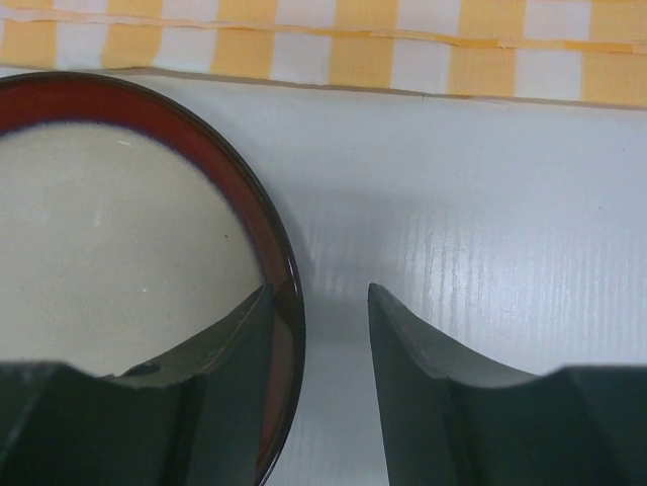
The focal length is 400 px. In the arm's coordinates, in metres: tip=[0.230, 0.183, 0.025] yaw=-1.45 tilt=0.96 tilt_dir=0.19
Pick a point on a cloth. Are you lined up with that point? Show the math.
Cloth: pixel (549, 50)
Going straight down, the gripper lands at: (324, 288)
Offset right in the image: about 0.091 m
Offset up in the image: about 0.095 m
Image right, in the arm's axes = (cos(yaw), sin(yaw)) = (cos(-1.45), sin(-1.45)) = (0.121, -0.993)
Image up, in the arm's axes = (-sin(yaw), cos(yaw)) = (0.993, 0.121)
Move = offset right * image right + offset up * image up = 0.091 * (0.121, -0.993) + 0.095 * (0.993, 0.121) = (0.105, -0.079) m
New position = tip + move = (0.230, 0.183) + (0.105, -0.079) = (0.335, 0.104) m
Distance to move = sqrt(0.105^2 + (-0.079)^2) = 0.131 m
Lined up (within 0.02 m)? 0.131 >= 0.02, so no
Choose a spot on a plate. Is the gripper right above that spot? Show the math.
Plate: pixel (143, 228)
Going straight down, the gripper lands at: (324, 288)
Offset right in the image: about -0.077 m
Offset up in the image: about 0.026 m
Image right, in the arm's axes = (cos(yaw), sin(yaw)) = (cos(-1.45), sin(-1.45)) = (0.121, -0.993)
Image up, in the arm's axes = (-sin(yaw), cos(yaw)) = (0.993, 0.121)
Move = offset right * image right + offset up * image up = -0.077 * (0.121, -0.993) + 0.026 * (0.993, 0.121) = (0.017, 0.080) m
New position = tip + move = (0.230, 0.183) + (0.017, 0.080) = (0.247, 0.263) m
Distance to move = sqrt(0.017^2 + 0.080^2) = 0.082 m
Lined up (within 0.02 m)? 0.082 >= 0.02, so no
